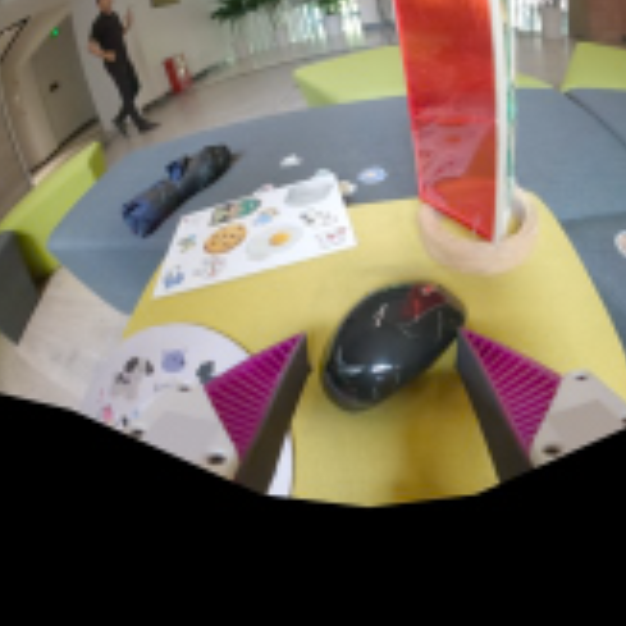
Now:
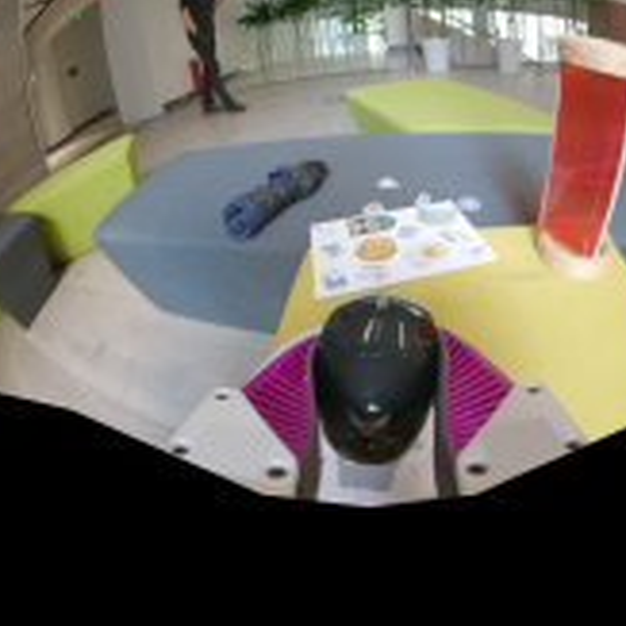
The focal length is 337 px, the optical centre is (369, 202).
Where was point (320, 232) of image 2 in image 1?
[186, 223]
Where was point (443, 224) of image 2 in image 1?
[311, 203]
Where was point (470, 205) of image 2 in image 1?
[372, 177]
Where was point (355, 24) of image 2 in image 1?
[328, 6]
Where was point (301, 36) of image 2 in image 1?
[275, 24]
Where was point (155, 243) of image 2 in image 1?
[85, 247]
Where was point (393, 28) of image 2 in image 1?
[366, 7]
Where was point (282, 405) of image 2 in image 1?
on the gripper
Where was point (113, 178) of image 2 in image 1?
[78, 187]
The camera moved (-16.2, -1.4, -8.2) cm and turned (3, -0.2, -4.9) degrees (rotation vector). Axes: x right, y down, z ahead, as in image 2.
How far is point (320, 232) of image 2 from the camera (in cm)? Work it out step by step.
Match in image 1: (186, 223)
Lens distortion: too large to triangulate
Depth ≈ 45.4 cm
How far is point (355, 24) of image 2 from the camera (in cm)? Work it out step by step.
Match in image 1: (328, 6)
Lens distortion: too large to triangulate
Depth ≈ 545.0 cm
